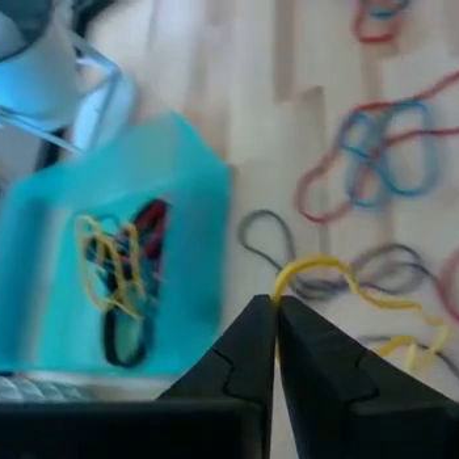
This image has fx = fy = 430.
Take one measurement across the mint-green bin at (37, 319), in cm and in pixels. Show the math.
Actual size ≈ 19.7 cm
Edges: (93, 374), (99, 147)
Size in pixels = sqrt((99 - 93)^2 + (374 - 147)^2) = 227 px
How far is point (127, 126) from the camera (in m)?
0.463
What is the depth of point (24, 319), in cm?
44.5
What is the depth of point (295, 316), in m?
0.091
